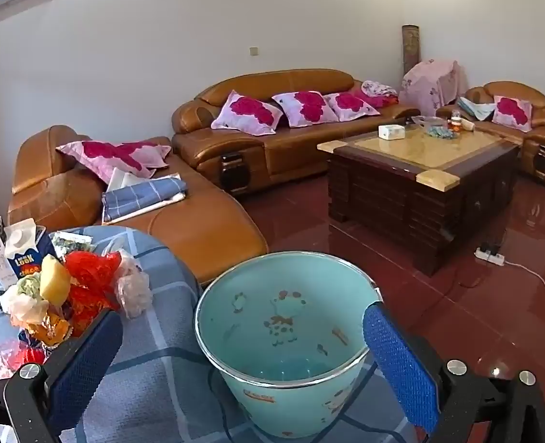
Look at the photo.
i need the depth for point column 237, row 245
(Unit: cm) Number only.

96

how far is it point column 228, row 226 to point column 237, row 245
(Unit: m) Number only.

0.08

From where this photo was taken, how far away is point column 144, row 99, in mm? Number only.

2331

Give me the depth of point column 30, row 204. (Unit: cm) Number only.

97

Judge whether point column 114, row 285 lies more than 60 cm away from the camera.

no

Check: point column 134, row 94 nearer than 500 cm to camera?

yes

